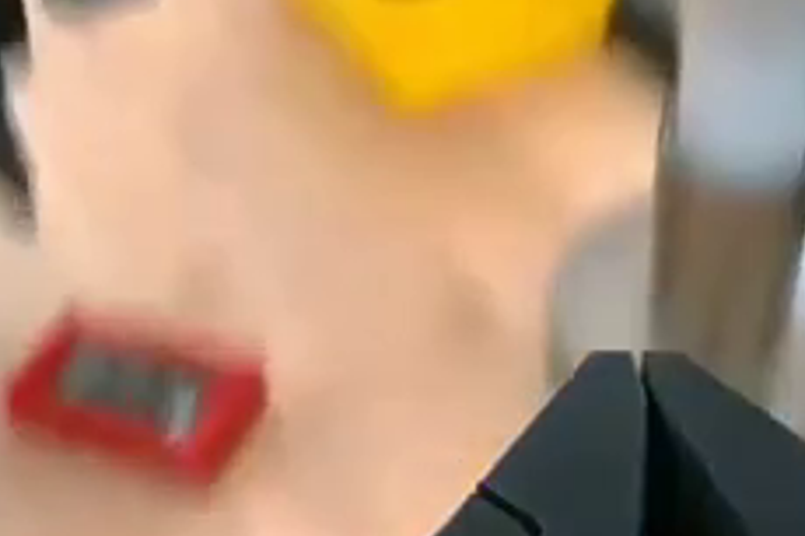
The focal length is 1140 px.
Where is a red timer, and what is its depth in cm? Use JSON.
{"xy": [141, 394], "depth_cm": 30.3}
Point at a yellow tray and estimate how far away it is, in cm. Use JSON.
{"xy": [460, 33], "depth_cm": 40.7}
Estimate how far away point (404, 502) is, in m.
0.291
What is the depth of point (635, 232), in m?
0.340
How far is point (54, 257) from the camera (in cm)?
36.1
